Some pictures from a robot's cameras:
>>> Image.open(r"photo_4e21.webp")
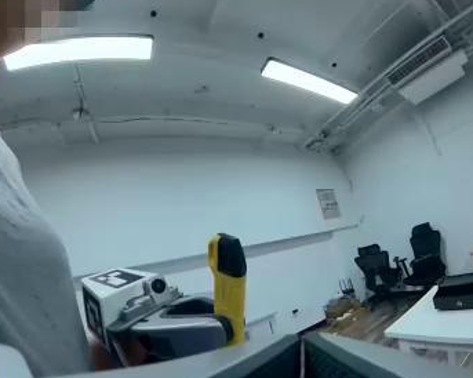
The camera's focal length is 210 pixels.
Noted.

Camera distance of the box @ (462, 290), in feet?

1.5

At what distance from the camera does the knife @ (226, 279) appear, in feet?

0.5

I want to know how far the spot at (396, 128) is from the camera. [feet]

8.4

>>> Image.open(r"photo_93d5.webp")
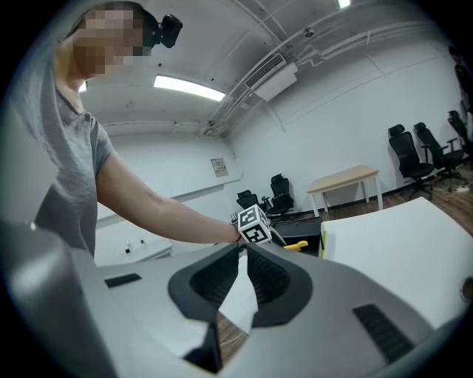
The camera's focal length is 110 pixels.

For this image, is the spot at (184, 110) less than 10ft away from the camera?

yes

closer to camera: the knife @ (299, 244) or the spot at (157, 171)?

knife @ (299, 244)

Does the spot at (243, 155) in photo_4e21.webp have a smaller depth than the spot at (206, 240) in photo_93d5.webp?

no

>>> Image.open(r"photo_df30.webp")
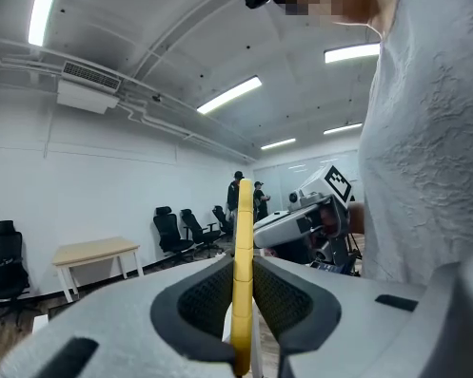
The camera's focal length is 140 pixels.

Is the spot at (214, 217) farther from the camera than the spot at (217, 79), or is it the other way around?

spot at (214, 217)

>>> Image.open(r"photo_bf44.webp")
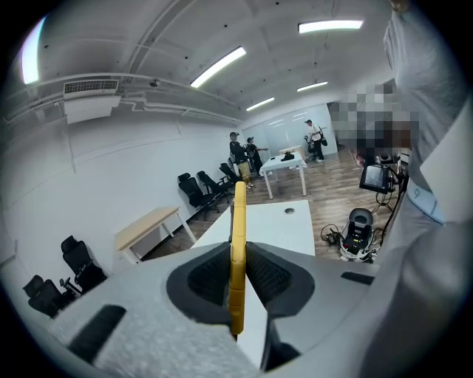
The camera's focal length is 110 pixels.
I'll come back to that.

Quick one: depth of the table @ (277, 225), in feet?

1.7

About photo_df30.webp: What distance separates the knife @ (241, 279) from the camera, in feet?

0.3

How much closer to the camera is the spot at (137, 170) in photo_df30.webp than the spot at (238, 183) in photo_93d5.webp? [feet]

2.9

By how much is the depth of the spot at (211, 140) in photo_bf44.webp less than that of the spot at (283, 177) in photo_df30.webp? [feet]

6.0

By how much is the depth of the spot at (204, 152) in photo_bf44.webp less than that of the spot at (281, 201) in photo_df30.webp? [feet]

7.3

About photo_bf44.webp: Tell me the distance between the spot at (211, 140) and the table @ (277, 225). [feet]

13.1

